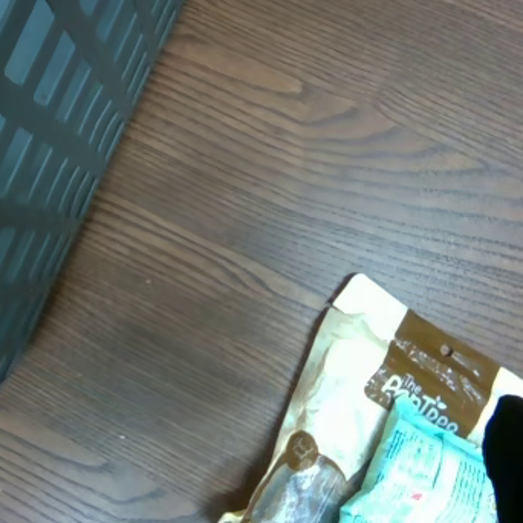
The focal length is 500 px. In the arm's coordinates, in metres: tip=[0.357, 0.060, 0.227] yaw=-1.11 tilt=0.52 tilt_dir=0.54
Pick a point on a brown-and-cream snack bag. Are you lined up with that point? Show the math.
Brown-and-cream snack bag: pixel (386, 357)
Spot straight below the gripper: (233, 322)
Offset right in the image ~ 0.096 m
Offset up in the image ~ -0.019 m
Image right, in the arm's axes = (cos(yaw), sin(yaw)) = (cos(-1.11), sin(-1.11)) = (0.445, -0.896)
Image up, in the arm's axes = (-sin(yaw), cos(yaw)) = (0.896, 0.445)
Move = offset right * image right + offset up * image up = 0.096 * (0.445, -0.896) + (-0.019) * (0.896, 0.445) = (0.026, -0.094) m
Goal = tip + move = (0.357, 0.060) + (0.026, -0.094) = (0.383, -0.034) m
Length of the move = sqrt(0.026**2 + (-0.094)**2) = 0.098 m
Lined up (within 0.02 m)? 0.098 >= 0.02, so no
